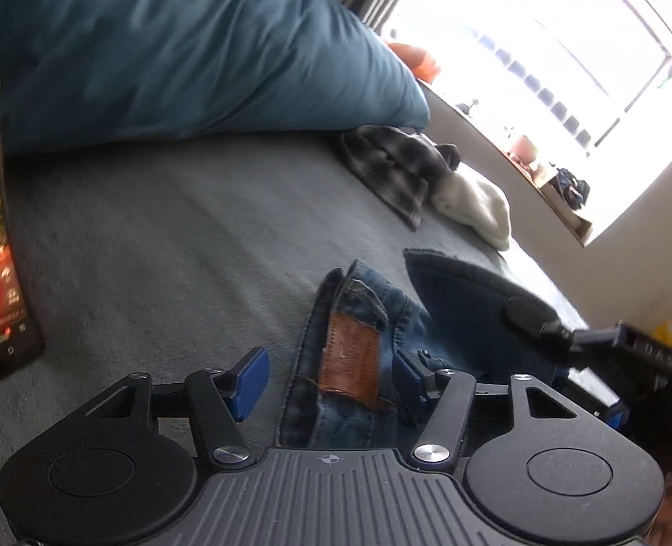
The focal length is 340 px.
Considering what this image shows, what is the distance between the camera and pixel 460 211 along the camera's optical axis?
621 mm

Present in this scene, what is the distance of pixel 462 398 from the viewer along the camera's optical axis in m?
0.082

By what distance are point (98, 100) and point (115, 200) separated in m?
0.078

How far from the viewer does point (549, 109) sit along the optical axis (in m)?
1.652

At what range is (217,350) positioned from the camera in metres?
0.194

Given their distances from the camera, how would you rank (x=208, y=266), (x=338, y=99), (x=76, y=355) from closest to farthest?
(x=76, y=355)
(x=208, y=266)
(x=338, y=99)

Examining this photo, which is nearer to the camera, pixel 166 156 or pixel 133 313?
pixel 133 313

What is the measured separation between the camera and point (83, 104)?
0.495 feet

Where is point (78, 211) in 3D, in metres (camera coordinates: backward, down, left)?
(-0.184, -0.043, 0.180)

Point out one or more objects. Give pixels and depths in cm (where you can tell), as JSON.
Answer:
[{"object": "plaid garment", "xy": [393, 168], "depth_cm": 51.9}, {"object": "teal duvet", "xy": [171, 59], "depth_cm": 18.7}, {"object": "window ledge", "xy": [547, 182]}, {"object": "white garment", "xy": [474, 204], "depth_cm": 61.9}]

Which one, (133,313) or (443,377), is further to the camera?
(133,313)

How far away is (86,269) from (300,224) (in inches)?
7.91

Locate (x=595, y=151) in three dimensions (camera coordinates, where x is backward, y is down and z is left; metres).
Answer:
(-1.640, -0.802, -1.714)

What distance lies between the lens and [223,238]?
252 mm

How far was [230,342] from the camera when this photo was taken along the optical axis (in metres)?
0.203

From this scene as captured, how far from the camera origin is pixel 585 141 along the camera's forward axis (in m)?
1.644

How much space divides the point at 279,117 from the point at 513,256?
65.6 centimetres

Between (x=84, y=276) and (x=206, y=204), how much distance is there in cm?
12.3
